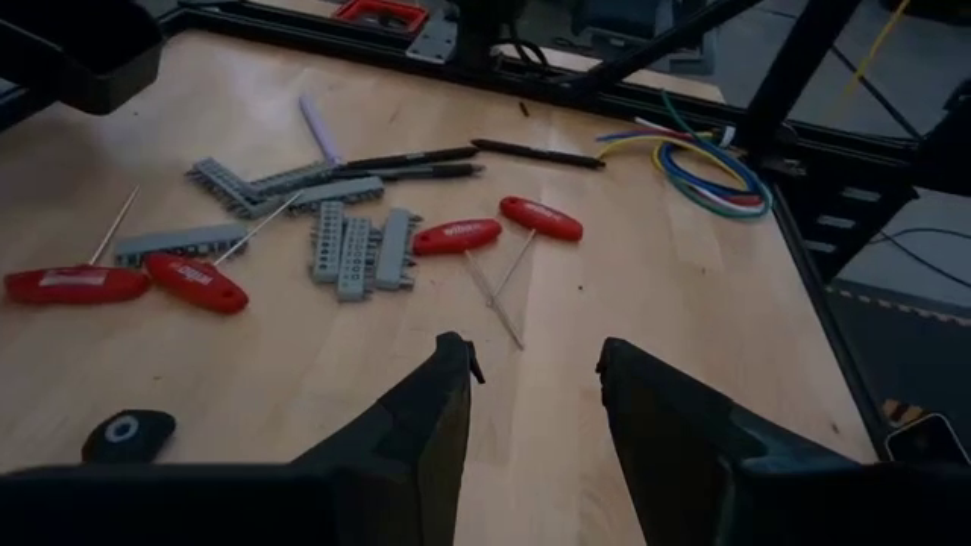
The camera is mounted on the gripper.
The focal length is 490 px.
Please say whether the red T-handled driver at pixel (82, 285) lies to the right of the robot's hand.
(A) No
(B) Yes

A

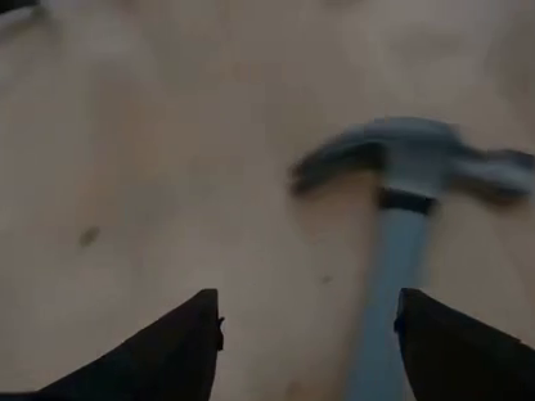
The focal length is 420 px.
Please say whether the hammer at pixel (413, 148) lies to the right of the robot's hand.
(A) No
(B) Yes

B

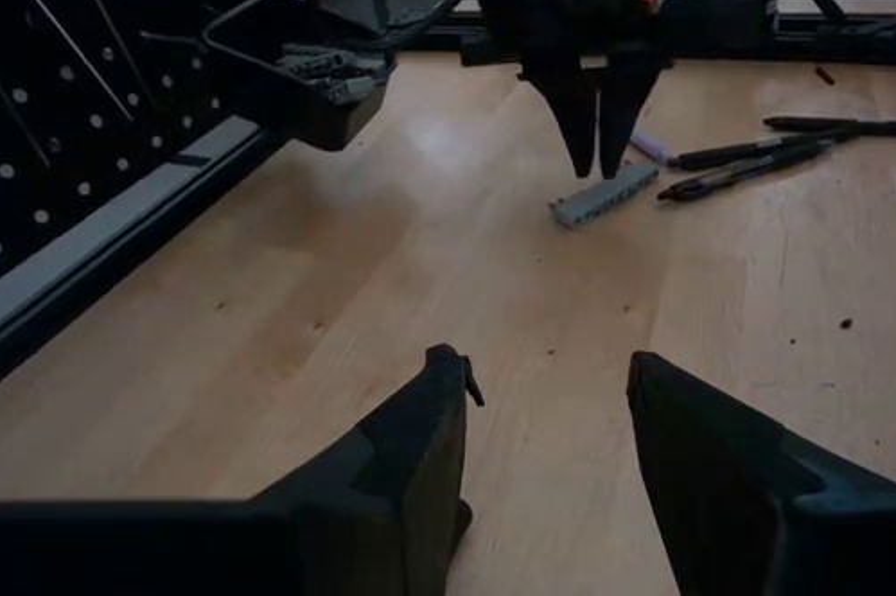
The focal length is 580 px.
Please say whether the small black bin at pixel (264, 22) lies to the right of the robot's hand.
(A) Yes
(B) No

B

